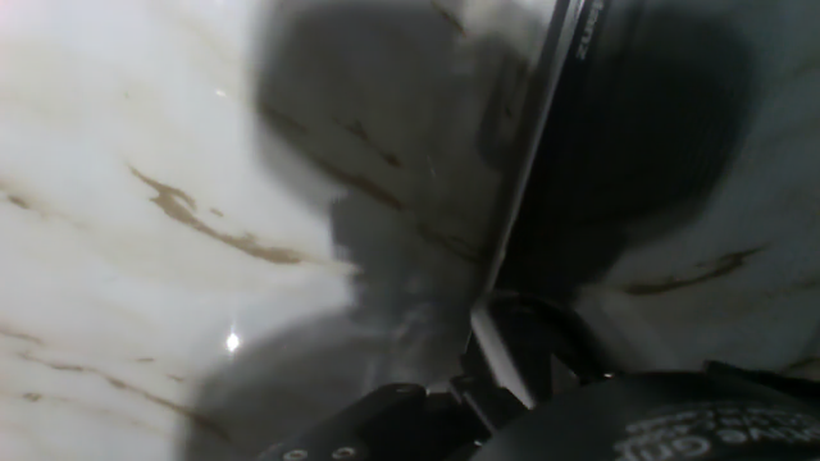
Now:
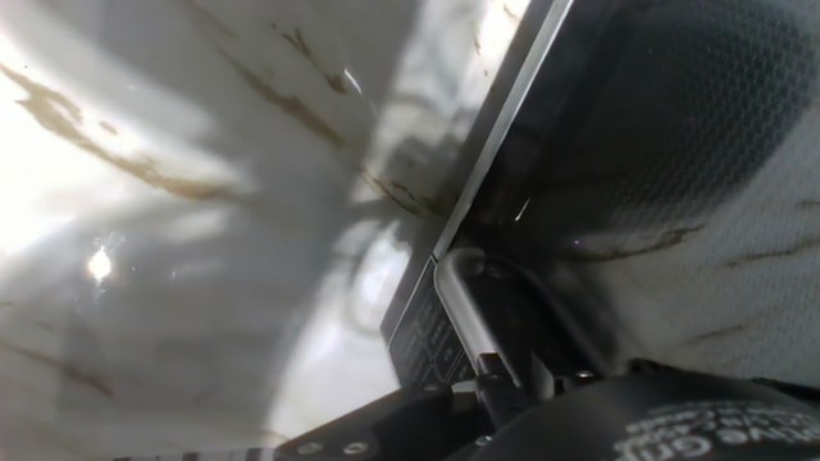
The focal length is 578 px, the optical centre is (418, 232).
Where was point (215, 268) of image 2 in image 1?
[307, 321]
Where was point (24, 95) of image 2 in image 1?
[156, 194]
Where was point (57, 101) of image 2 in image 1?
[178, 196]
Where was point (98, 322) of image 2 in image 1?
[216, 372]
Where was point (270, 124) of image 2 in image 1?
[342, 198]
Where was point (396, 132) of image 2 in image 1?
[448, 195]
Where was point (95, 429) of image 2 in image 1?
out of view
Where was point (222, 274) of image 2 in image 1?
[313, 327]
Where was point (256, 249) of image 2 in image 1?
[339, 303]
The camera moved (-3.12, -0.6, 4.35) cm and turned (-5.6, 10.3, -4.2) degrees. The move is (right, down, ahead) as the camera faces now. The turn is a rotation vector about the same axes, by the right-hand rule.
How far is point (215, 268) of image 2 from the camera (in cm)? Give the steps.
Match in image 1: (307, 321)
Lens distortion: small
Corrected for the turn = (307, 321) rotated by (5.6, -10.3, 4.2) degrees = (191, 254)
Shift in x = 191 - 215 = -24 px
Pixels from centre = 191 - 418 = -227 px
Depth = (focal length * move right - pixels from centre * move ahead) / shift = (578 * (-3.12) - (-227) * 4.35) / (-24) = (-1803.36 - (-987.45)) / (-24) = -815.91 / (-24) = 34.0 cm
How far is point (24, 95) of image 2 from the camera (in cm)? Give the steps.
Match in image 1: (156, 194)
Lens distortion: small
Corrected for the turn = (156, 194) rotated by (5.6, -10.3, 4.2) degrees = (19, 104)
Shift in y = 104 - 95 = 9 px, too small to triangulate
Depth by eye ≈ 25.4 cm
